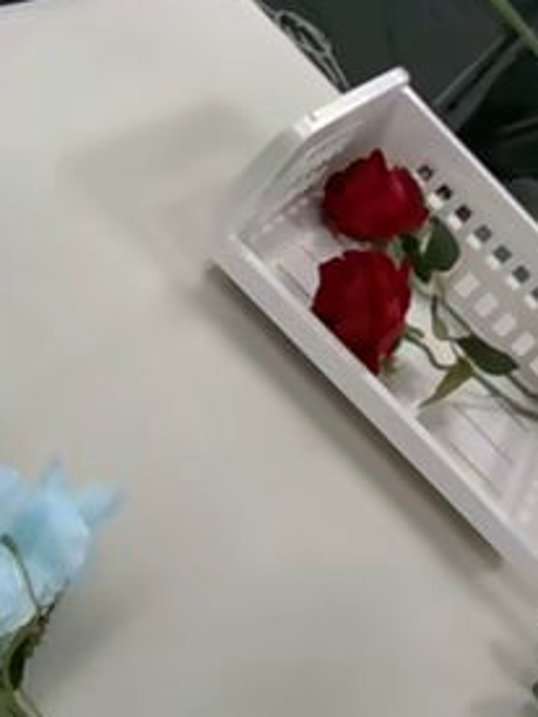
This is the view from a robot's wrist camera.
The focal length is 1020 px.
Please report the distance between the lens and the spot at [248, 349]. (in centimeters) 70.7
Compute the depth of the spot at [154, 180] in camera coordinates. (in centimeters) 75.8
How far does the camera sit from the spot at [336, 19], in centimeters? 324.1
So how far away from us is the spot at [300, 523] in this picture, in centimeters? 63.4
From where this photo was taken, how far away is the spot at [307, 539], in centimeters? 63.1
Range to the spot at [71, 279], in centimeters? 63.8
